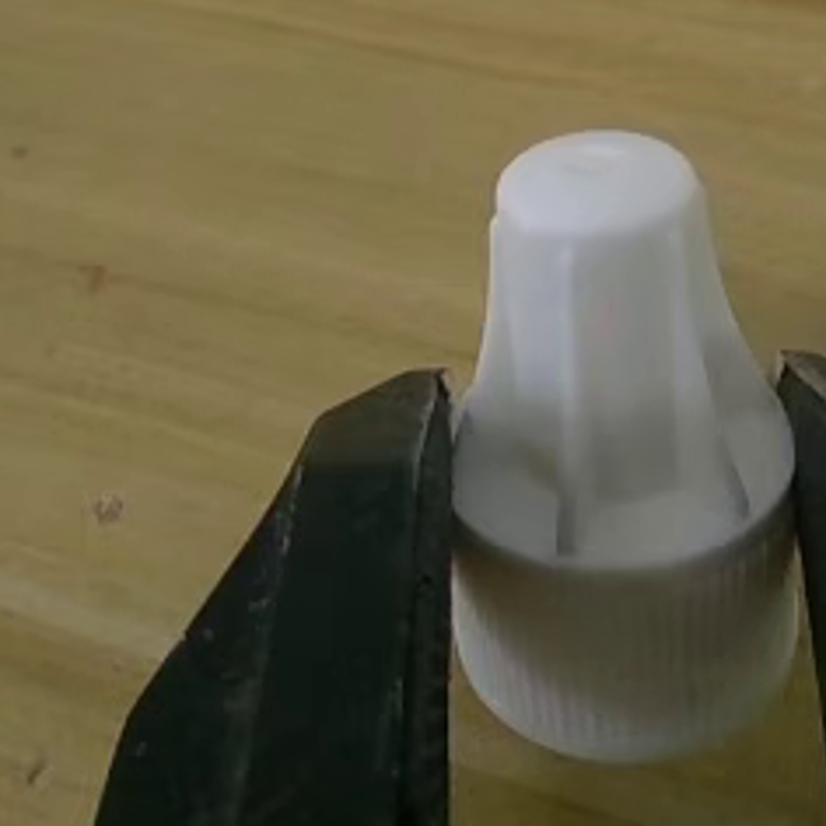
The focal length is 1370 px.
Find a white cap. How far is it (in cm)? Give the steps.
Pixel: (621, 439)
Endpoints: (626, 134), (626, 761)
Size in the image = 761 - 134 = 627 px
Real size ≈ 4.3 cm
Depth = focal length × real size / size in the image = 1370 × 4.3 / 627 = 9.4 cm
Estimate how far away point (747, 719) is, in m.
0.10
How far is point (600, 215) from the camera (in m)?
0.09
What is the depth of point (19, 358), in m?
0.14
